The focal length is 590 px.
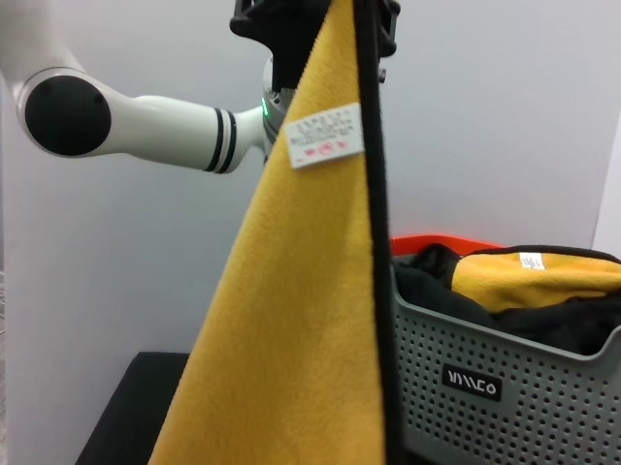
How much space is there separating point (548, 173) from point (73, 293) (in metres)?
0.635

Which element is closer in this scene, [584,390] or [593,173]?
[584,390]

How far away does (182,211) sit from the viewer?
2.420ft

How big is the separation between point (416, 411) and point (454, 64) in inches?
16.90

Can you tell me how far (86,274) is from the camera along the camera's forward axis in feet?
2.432

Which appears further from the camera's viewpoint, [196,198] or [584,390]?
[196,198]

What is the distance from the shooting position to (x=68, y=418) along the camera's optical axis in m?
0.775

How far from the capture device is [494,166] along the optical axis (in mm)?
778

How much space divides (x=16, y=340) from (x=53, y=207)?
0.589 feet

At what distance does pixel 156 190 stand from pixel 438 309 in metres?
0.378

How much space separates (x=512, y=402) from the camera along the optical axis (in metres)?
0.521

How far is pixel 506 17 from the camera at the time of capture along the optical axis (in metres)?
0.738

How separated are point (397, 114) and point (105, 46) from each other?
360mm

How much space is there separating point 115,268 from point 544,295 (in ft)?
1.651

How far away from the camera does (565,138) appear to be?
0.780m

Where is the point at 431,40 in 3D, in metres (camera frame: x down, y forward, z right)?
(-0.243, 0.734, 0.142)

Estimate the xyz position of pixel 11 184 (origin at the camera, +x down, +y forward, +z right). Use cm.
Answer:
(-6.1, 71.1, -36.6)

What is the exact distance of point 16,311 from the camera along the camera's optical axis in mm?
743

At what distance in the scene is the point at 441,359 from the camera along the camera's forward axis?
0.554m

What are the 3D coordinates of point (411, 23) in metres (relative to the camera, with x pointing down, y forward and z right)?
(-0.260, 0.727, 0.117)
